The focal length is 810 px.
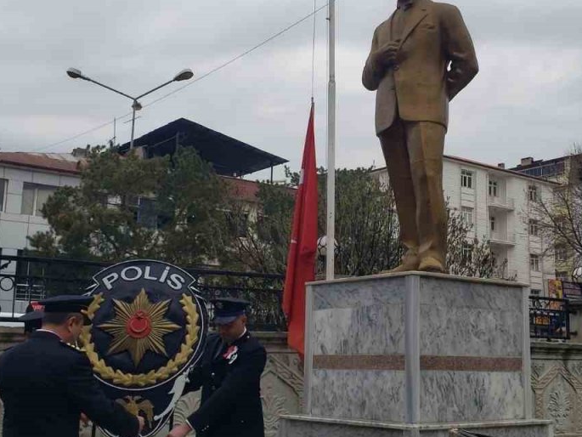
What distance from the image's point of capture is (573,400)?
13658 millimetres

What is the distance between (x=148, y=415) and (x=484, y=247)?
18.6 m

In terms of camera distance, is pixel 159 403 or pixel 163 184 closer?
pixel 159 403

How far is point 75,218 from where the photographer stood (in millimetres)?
23719

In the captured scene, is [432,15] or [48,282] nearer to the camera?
[432,15]

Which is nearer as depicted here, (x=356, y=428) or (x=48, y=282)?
(x=356, y=428)

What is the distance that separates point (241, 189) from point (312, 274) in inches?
1053

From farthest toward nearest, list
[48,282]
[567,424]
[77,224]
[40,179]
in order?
[40,179], [77,224], [567,424], [48,282]

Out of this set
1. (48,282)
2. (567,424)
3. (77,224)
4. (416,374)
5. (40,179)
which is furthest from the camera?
(40,179)

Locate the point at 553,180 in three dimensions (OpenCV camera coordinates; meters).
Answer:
(19.95, -2.87, 59.94)

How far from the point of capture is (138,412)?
6328mm

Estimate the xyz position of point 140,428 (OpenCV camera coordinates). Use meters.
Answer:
(-1.00, 1.41, 5.59)

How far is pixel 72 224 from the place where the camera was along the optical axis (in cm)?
2368

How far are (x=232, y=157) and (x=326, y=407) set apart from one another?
3922 cm

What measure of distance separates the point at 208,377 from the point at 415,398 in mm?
1607

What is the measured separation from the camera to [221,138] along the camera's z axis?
4393cm

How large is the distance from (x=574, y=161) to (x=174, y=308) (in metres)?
36.8

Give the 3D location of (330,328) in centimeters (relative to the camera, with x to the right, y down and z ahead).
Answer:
(35, 98, 725)

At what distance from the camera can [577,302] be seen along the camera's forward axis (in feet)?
45.0

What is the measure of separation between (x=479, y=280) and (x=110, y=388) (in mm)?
3105

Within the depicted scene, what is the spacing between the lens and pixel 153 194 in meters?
26.0

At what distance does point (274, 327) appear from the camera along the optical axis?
13696 millimetres

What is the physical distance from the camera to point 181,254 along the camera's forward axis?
2446 cm
